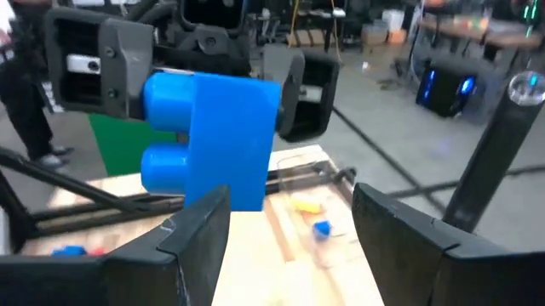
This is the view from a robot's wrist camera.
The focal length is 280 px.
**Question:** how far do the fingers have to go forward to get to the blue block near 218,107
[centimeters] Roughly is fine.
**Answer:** 2

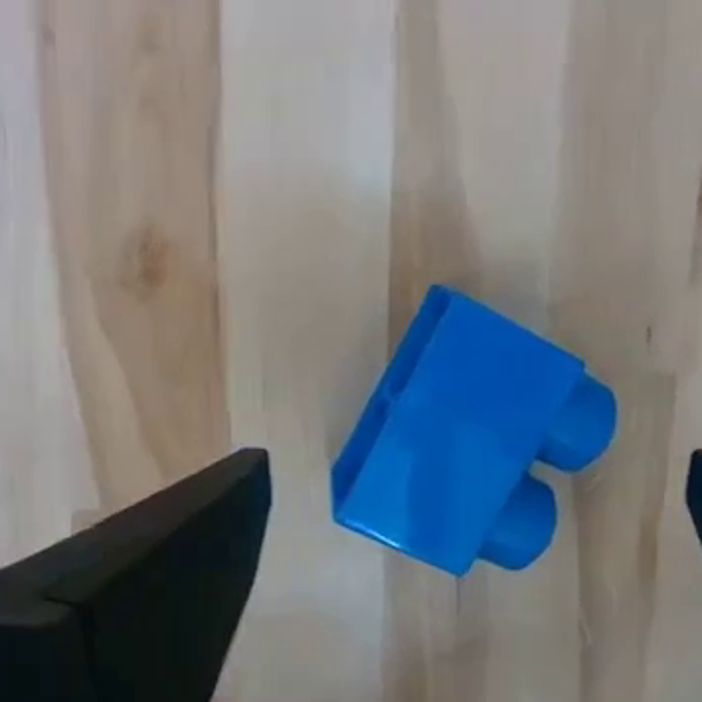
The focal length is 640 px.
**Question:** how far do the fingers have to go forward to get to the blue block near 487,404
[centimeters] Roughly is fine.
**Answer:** 4

